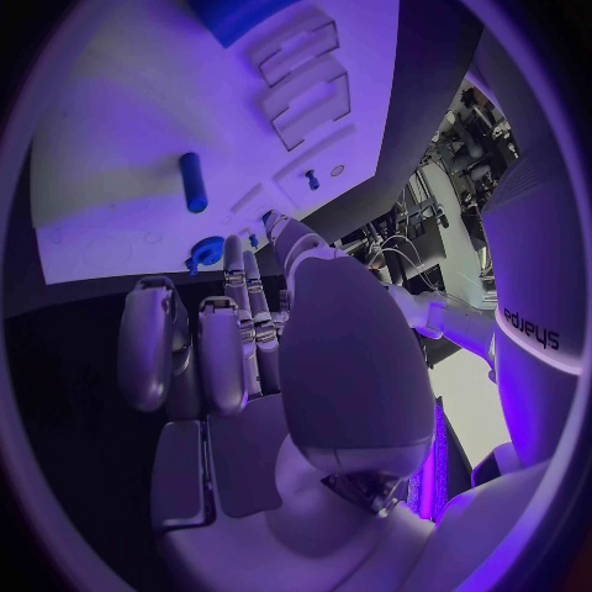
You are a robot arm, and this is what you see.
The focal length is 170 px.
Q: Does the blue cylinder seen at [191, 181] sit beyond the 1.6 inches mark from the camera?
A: yes
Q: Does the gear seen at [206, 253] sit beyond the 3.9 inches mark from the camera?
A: yes
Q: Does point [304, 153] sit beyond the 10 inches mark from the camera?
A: no
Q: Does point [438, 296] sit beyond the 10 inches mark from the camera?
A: yes
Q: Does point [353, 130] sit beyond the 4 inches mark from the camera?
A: yes
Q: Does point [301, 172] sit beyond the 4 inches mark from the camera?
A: yes
